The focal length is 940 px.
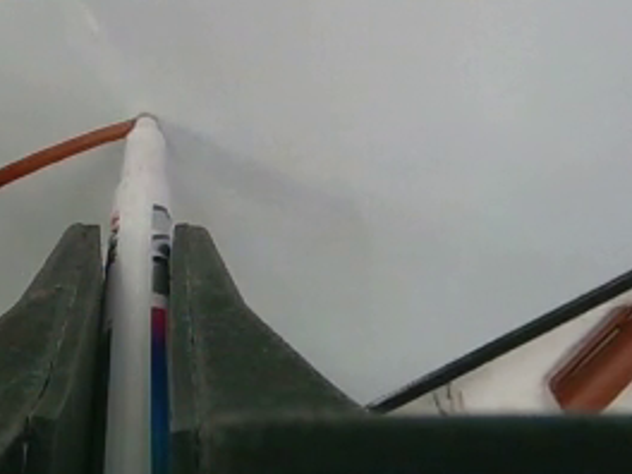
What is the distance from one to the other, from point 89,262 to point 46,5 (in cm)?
5.9

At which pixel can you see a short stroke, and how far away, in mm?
(53, 156), 182 mm

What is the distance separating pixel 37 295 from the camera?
113mm

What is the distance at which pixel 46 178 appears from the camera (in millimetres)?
184

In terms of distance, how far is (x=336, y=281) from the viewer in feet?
0.75

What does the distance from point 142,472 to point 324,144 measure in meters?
0.11

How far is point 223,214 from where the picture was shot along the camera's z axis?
0.672 feet

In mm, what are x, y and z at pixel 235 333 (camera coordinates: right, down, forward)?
(-9, 10, 104)

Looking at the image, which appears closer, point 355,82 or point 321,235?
point 355,82

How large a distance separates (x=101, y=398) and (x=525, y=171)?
5.49 inches

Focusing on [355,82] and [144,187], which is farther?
[355,82]

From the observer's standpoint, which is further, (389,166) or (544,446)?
(389,166)

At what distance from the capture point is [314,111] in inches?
7.73

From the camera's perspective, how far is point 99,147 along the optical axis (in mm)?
184

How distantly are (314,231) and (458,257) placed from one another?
1.57 inches

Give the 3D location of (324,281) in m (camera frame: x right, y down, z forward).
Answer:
(0.001, 0.010, 0.227)

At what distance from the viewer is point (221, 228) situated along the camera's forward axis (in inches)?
8.15

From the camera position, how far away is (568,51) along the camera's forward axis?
208mm
